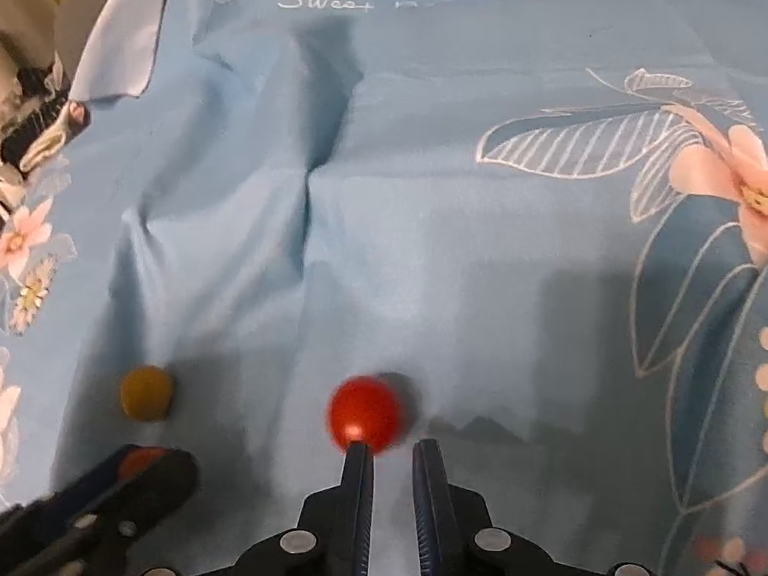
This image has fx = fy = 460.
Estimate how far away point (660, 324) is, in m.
0.144
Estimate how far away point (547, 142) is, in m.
0.169
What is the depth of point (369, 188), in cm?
18.9
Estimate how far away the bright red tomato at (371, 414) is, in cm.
15.8
